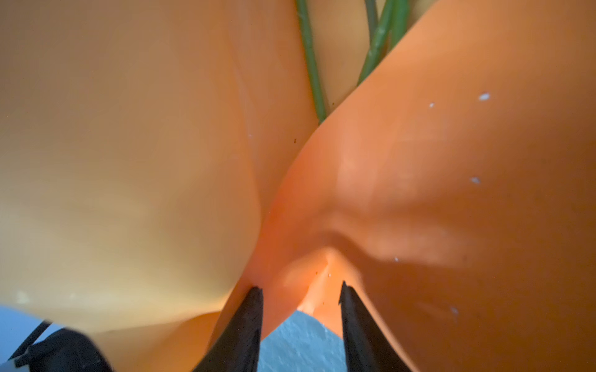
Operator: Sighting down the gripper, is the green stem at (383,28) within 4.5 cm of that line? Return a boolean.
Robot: False
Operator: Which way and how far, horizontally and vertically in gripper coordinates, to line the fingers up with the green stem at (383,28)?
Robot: Right: 3.0 cm / up: 9.9 cm
